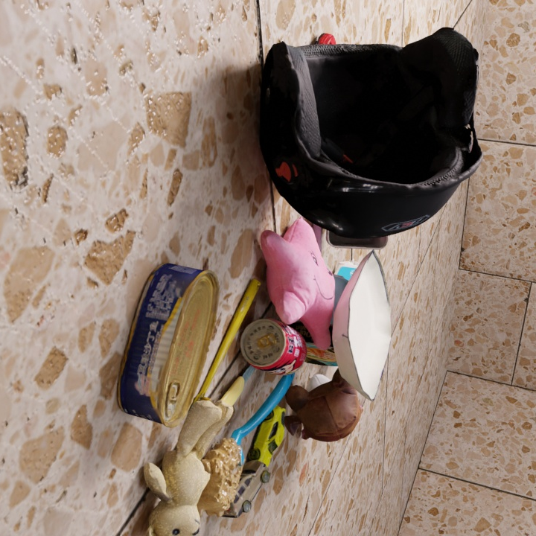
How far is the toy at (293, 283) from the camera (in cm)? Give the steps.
Edge pixels: (287, 228), (325, 349)
Real size parallel to the image plane ~ 16.8 cm
Size in the image = sqrt((325 - 287)**2 + (349 - 228)**2) = 127 px
Focal length ~ 680 px
Distance from the camera = focal length * real size / size in the image = 680 * 16.8 / 127 = 90.0 cm
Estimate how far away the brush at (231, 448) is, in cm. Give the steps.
Edge pixels: (286, 374), (217, 515)
Real size parallel to the image plane ~ 20.1 cm
Size in the image = sqrt((286 - 217)**2 + (515 - 374)**2) = 157 px
Distance from the camera = focal length * real size / size in the image = 680 * 20.1 / 157 = 87.1 cm
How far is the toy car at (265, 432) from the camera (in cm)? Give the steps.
Edge pixels: (281, 406), (259, 461)
Real size parallel to the image plane ~ 8.6 cm
Size in the image = sqrt((281 - 259)**2 + (461 - 406)**2) = 59 px
Distance from the camera = focal length * real size / size in the image = 680 * 8.6 / 59 = 99.1 cm
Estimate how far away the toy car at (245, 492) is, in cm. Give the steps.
Edge pixels: (259, 461), (234, 517)
Real size parallel to the image plane ~ 8.2 cm
Size in the image = sqrt((259 - 234)**2 + (517 - 461)**2) = 61 px
Distance from the camera = focal length * real size / size in the image = 680 * 8.2 / 61 = 91.4 cm
